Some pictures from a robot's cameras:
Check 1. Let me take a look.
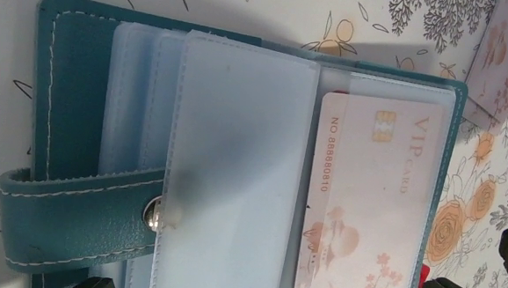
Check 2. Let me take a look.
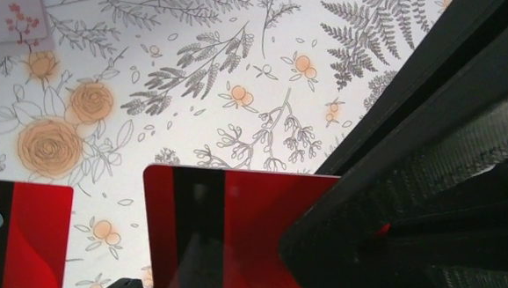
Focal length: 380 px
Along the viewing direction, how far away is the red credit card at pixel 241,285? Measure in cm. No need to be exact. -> 9 centimeters
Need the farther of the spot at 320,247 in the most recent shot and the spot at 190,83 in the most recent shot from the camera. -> The spot at 190,83 in the most recent shot
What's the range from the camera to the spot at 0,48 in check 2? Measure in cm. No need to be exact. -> 25 centimeters
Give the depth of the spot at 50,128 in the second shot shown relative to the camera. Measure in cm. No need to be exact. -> 26 centimeters
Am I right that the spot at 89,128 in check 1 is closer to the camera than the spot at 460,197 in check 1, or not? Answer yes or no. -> Yes
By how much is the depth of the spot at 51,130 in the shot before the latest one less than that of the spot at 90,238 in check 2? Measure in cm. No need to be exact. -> 17 centimeters
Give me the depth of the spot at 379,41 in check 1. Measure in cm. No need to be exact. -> 15 centimeters
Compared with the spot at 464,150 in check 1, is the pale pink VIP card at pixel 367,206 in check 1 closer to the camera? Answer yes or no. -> Yes
